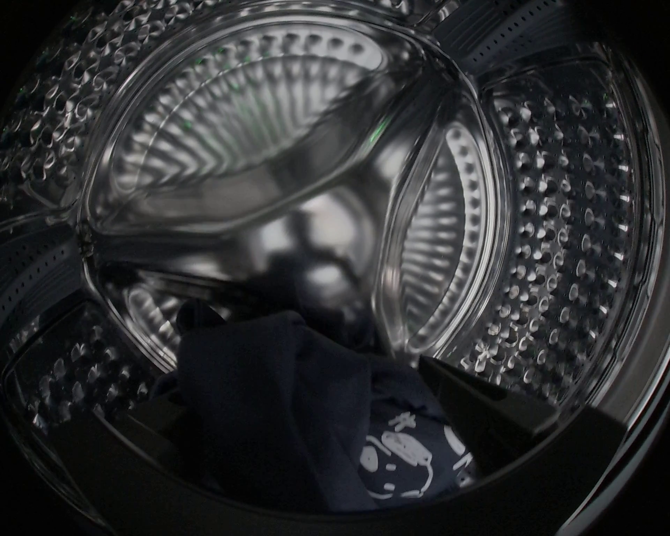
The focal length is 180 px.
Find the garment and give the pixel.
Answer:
(280, 405)

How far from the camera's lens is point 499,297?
0.631ft

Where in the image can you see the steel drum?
(559, 208)

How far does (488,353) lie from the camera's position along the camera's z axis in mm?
183
